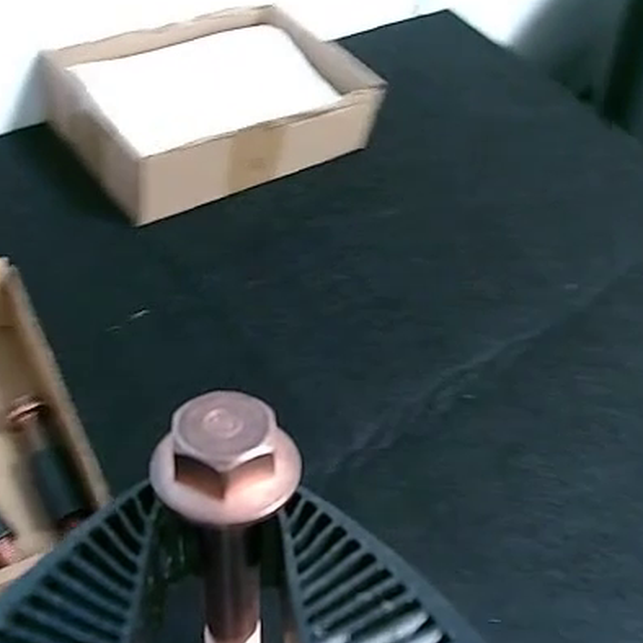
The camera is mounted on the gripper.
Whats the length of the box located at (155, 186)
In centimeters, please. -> ~19.9 centimeters
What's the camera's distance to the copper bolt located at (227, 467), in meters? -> ~0.105 meters
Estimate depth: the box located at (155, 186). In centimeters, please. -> ~40.6 centimeters
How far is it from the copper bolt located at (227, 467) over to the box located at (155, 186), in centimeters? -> ~32.6 centimeters
